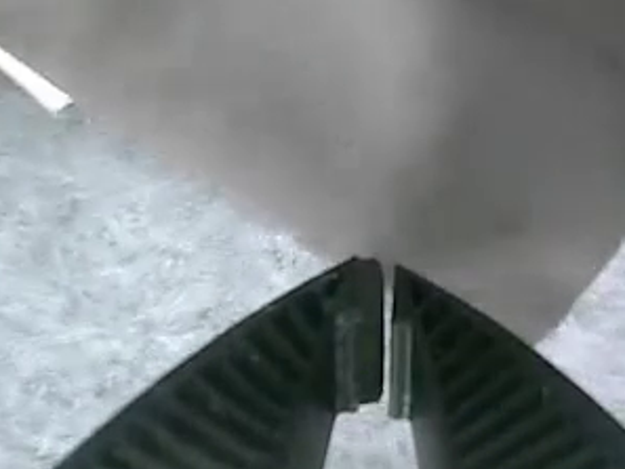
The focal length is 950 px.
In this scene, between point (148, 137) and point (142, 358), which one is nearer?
point (148, 137)

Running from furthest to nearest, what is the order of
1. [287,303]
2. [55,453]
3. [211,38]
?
[55,453]
[211,38]
[287,303]

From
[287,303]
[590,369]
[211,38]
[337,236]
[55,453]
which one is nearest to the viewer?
[287,303]

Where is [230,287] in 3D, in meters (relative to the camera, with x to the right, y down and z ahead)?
(-0.016, 0.010, 0.198)

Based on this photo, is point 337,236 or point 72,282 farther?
point 72,282

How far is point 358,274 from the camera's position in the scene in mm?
133

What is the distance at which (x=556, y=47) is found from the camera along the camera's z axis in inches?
5.46

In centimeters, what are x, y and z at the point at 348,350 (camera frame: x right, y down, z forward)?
(0.5, 1.5, 12.4)

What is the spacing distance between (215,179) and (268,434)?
0.077 m

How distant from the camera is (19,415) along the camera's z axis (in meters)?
0.231

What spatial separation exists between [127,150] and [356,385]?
0.236ft

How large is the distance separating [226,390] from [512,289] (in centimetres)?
7.7

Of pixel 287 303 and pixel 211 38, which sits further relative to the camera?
pixel 211 38

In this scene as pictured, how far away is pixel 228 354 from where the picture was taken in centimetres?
11.4

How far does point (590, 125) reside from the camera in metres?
0.146

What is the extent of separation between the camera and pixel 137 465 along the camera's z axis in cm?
9.7

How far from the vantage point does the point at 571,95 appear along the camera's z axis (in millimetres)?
143

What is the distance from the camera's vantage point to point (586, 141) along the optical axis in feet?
0.486

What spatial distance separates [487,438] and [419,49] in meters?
0.065

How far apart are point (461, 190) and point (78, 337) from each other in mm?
97

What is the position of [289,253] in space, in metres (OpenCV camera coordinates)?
(-0.004, 0.004, 0.188)

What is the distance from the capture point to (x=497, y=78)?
0.471 ft

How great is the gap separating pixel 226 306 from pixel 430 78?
7.7cm
